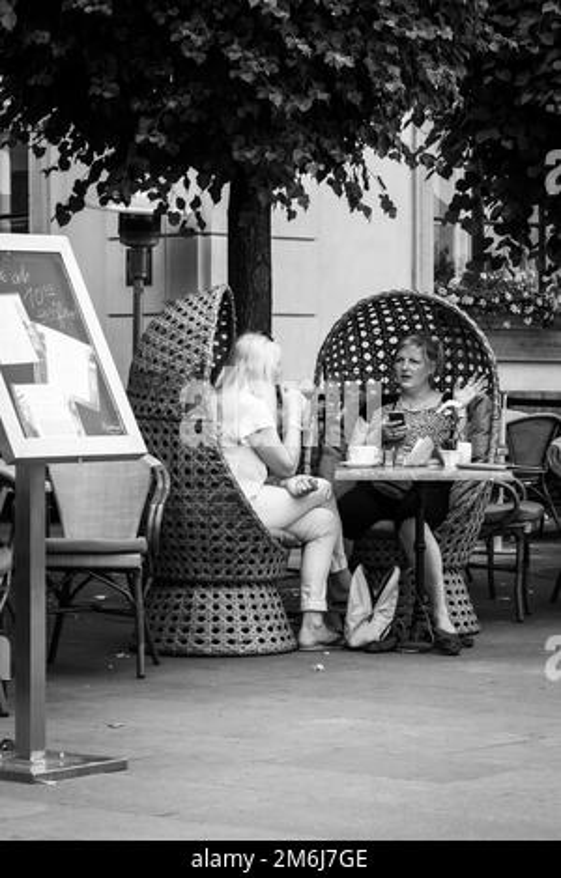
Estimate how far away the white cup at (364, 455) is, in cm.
1089.8
